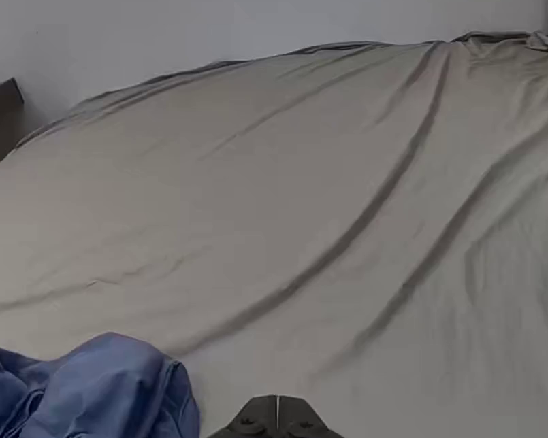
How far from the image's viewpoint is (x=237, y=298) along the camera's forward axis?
16.00 inches

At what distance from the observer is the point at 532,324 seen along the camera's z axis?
0.296 meters

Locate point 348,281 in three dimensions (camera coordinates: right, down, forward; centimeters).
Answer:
(7.7, 6.5, 39.1)

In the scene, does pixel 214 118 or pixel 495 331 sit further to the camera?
pixel 214 118

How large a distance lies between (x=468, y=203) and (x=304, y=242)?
0.704 feet

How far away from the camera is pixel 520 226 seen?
0.398m

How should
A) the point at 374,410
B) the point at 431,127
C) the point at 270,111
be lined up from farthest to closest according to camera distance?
the point at 270,111 → the point at 431,127 → the point at 374,410

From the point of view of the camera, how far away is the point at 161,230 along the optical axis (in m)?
0.551

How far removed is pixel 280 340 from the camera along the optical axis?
350 millimetres

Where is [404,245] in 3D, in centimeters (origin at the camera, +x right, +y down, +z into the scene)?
(14.5, 2.9, 41.4)

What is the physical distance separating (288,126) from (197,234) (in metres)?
0.341

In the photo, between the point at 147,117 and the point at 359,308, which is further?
the point at 147,117

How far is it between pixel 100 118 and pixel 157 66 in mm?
368

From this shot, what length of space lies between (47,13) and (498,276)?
180.5 centimetres

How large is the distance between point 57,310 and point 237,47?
1175 mm

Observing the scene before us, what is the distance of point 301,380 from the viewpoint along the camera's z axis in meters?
0.310

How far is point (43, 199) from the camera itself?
772 millimetres

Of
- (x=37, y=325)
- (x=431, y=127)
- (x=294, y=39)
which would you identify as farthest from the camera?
(x=294, y=39)

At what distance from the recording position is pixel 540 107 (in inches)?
24.73

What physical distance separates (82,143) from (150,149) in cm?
35.9

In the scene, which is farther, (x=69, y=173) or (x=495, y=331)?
(x=69, y=173)

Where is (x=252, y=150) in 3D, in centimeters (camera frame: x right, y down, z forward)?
(-4.0, -12.5, 70.0)

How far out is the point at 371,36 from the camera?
48.66 inches
